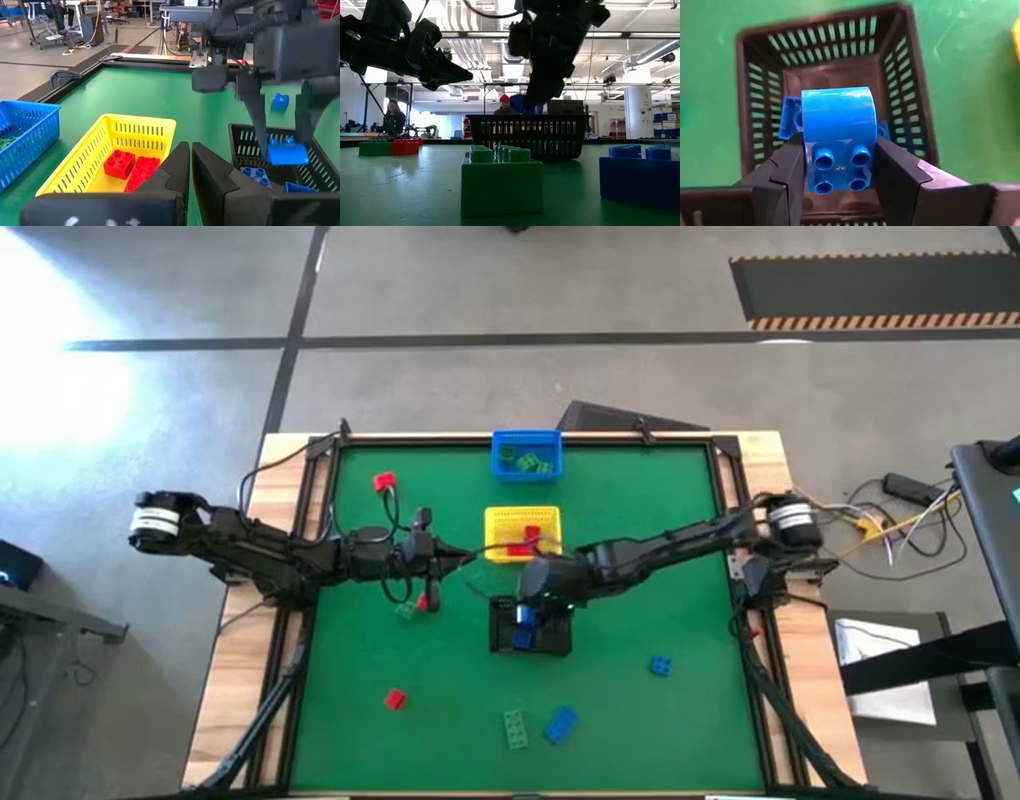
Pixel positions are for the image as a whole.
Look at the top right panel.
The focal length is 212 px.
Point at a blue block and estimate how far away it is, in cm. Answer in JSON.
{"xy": [836, 133], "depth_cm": 8.5}
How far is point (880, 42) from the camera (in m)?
0.15
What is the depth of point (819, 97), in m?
0.09
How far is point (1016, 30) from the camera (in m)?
0.15
